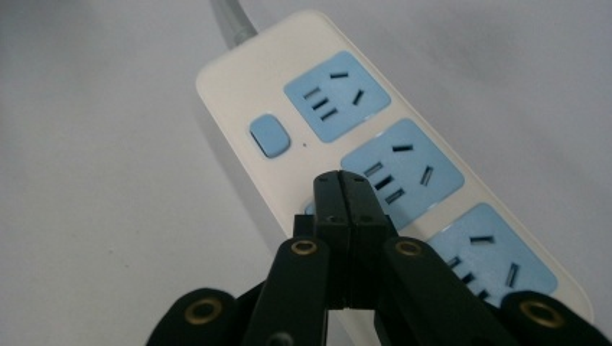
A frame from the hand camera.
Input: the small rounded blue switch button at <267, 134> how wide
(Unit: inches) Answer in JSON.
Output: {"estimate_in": 0.5}
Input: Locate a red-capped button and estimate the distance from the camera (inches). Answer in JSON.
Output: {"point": null, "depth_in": null}
